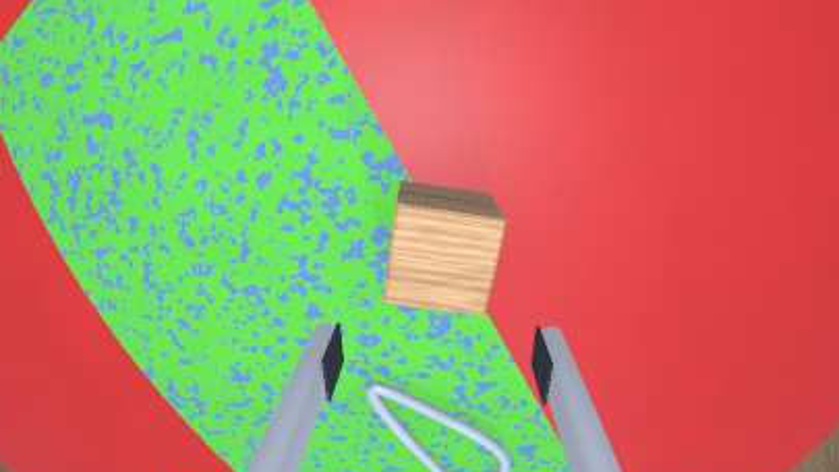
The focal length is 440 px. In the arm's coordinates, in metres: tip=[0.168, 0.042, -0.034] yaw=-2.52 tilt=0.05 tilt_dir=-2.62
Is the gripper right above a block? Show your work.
Block: pixel (444, 249)
Spot straight below the gripper: (432, 271)
Error right in the picture ~ 0.003 m
Error up in the picture ~ 0.028 m
Picture right, in the arm's axes = (cos(yaw), sin(yaw)) = (cos(-2.52), sin(-2.52)) = (-0.813, -0.582)
Picture up, in the arm's axes = (-sin(yaw), cos(yaw)) = (0.582, -0.813)
Move = error right * picture right + error up * picture up = 0.003 * (-0.813, -0.582) + 0.028 * (0.582, -0.813) = (0.014, -0.025) m
Target = tip + move = (0.168, 0.042) + (0.014, -0.025) = (0.182, 0.017) m
Distance to move = sqrt(0.014**2 + (-0.025)**2) = 0.029 m
Lined up (within 0.02 m)? 0.029 >= 0.02, so no
